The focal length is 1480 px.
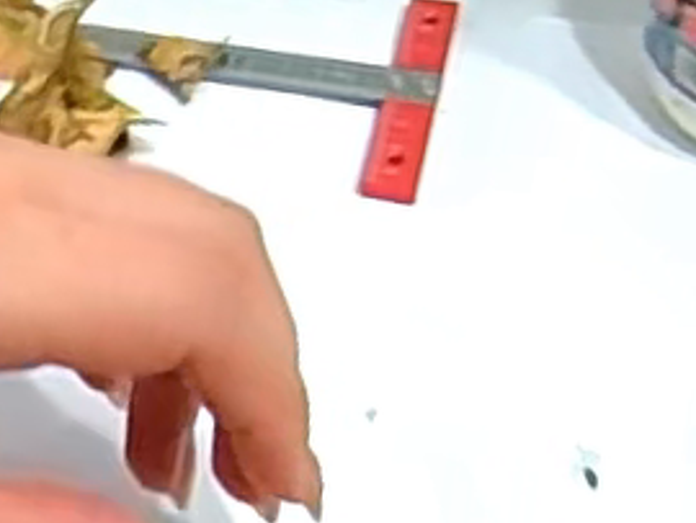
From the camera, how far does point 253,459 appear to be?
26.5 centimetres

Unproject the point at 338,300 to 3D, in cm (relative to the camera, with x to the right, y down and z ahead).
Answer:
(-0.2, 0.9, 36.8)

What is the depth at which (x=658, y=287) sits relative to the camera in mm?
373

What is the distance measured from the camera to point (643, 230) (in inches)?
15.21

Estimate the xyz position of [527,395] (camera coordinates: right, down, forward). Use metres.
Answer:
(0.042, 0.031, 0.348)

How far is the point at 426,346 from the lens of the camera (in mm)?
358

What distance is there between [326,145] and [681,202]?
3.86 inches

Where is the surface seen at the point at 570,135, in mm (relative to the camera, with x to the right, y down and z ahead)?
(62, -35, 409)

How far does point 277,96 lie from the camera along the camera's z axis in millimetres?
421

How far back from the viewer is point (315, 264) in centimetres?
37.9

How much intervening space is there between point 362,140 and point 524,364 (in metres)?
0.087

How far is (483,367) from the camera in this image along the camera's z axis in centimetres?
35.4

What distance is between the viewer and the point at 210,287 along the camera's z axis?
257 mm

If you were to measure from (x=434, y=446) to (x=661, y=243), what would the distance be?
8.9 centimetres

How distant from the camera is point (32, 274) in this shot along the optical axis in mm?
236

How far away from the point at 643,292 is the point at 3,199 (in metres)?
0.187
